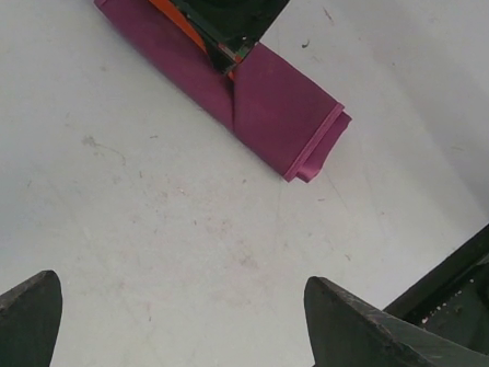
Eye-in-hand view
Operator: side-to-side offset of the maroon napkin located at <282, 115> from fingertips
(a) 9.1 cm to the left
(b) 9.1 cm to the right
Robot: b
Operator: Along the gripper's forward direction, how far do the fingertips have left to the maroon napkin located at <282, 115>?
(a) 116.4 cm
(b) 55.9 cm
(c) 26.8 cm
Robot: c
